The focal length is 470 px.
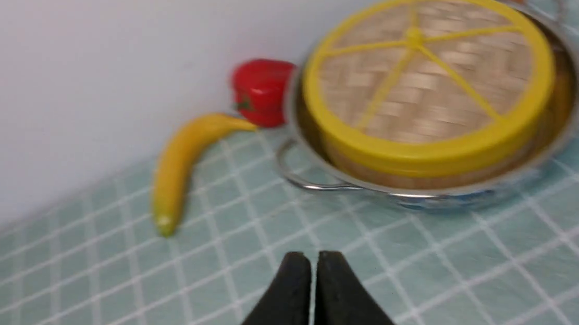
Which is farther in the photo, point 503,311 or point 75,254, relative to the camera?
point 75,254

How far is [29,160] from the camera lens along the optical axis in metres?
0.56

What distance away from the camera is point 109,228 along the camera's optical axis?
1.798ft

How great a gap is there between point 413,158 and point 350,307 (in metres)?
0.29

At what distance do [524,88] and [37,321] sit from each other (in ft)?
1.67

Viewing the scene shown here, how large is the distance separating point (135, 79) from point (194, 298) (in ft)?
0.82

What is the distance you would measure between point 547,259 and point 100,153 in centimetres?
49.1

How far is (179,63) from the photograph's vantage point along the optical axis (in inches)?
21.16

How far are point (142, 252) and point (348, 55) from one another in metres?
0.30

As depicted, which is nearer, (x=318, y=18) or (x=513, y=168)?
(x=513, y=168)

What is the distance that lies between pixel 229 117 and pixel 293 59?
108 millimetres

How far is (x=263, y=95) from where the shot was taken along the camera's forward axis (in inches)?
20.77

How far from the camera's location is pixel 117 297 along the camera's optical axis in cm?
47.9

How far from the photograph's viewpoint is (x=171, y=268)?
481mm

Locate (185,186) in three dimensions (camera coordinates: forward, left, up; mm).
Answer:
(540, 118, -28)

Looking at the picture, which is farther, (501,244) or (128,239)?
(128,239)

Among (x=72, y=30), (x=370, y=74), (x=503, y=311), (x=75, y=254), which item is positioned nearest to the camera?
(x=503, y=311)

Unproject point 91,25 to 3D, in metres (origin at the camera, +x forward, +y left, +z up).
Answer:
(0.479, 0.196, 0.137)

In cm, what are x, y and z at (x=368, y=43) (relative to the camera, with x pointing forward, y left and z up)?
(44.9, -7.6, 11.4)

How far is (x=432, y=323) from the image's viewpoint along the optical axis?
1.194 ft

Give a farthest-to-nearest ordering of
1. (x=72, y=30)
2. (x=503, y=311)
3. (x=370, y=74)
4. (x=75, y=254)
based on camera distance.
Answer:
(x=75, y=254) > (x=72, y=30) > (x=370, y=74) > (x=503, y=311)

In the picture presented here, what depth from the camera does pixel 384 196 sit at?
39.9cm

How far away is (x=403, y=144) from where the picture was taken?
0.37 m
